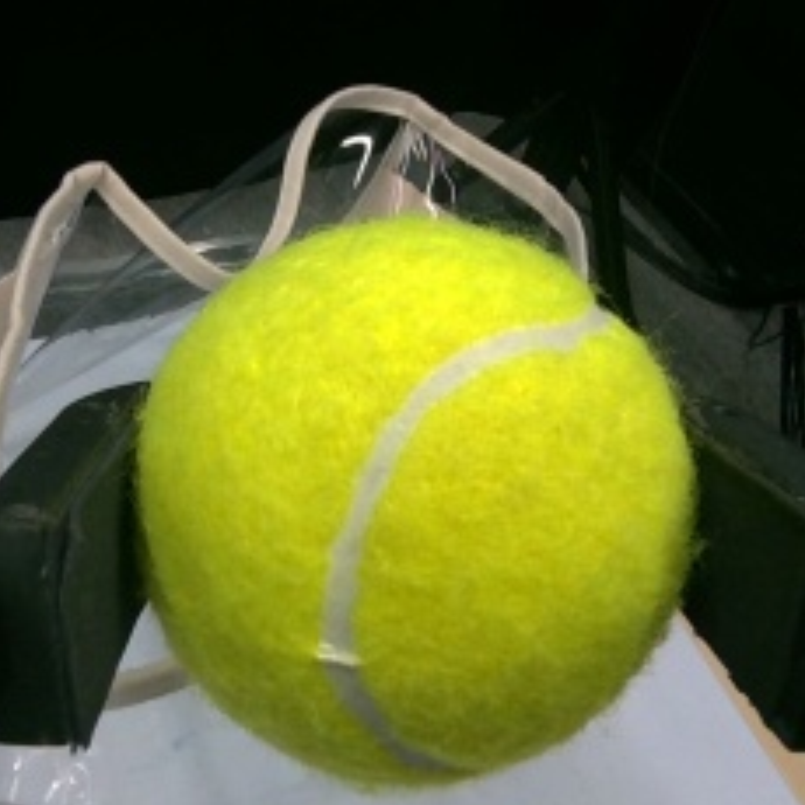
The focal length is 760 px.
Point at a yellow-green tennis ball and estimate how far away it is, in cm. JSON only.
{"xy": [418, 460], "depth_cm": 6.8}
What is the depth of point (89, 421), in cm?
8.8
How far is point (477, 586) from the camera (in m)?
0.070
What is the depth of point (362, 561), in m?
0.069
